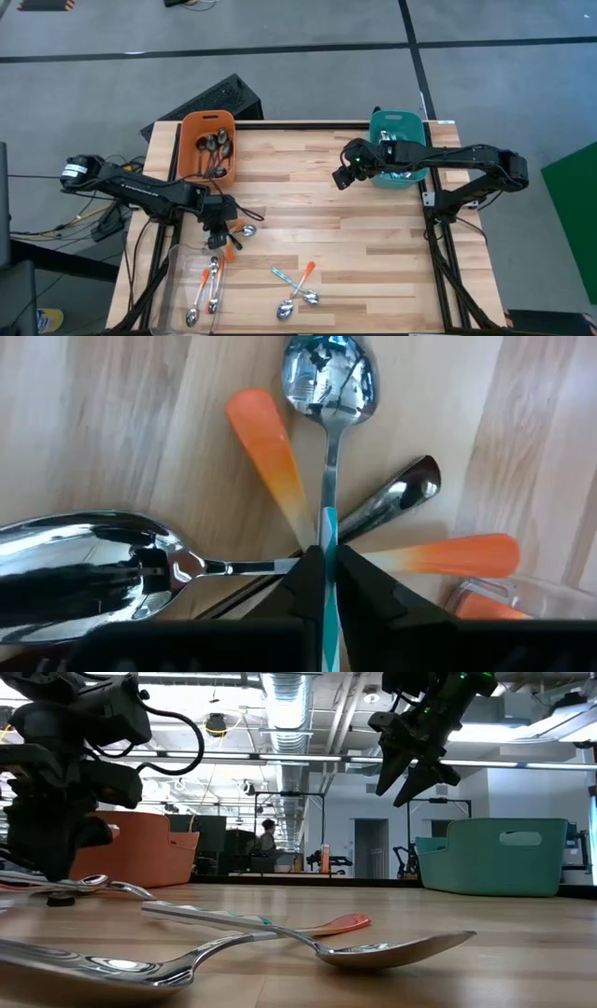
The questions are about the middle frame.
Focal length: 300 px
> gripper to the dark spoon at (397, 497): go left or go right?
right
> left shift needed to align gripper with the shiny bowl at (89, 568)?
yes
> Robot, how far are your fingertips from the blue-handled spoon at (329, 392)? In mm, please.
57 mm
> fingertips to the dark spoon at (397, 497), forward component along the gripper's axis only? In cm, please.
0.7 cm
